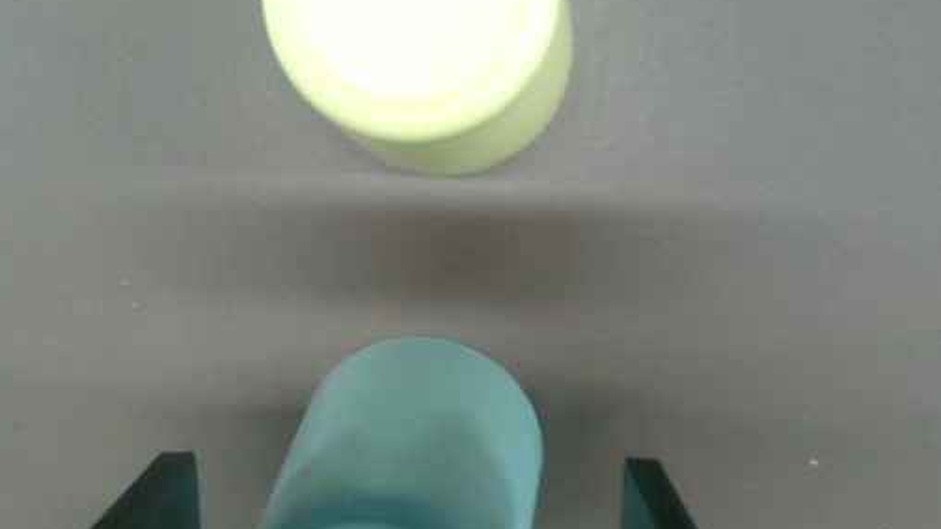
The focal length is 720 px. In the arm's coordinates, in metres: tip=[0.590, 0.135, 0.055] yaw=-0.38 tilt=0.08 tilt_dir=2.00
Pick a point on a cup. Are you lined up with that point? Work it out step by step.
Cup: pixel (395, 522)
Going straight down, the gripper lands at: (417, 475)
Error right in the image ~ -0.003 m
Error up in the image ~ 0.001 m
Image right, in the arm's axes = (cos(yaw), sin(yaw)) = (cos(-0.38), sin(-0.38)) = (0.929, -0.371)
Image up, in the arm's axes = (-sin(yaw), cos(yaw)) = (0.371, 0.929)
Move = error right * image right + error up * image up = -0.003 * (0.929, -0.371) + 0.001 * (0.371, 0.929) = (-0.002, 0.002) m
Target = tip + move = (0.590, 0.135) + (-0.002, 0.002) = (0.588, 0.137) m
Length of the move = sqrt((-0.002)**2 + 0.002**2) = 0.003 m
Lined up (within 0.02 m)? 0.003 < 0.02, so yes
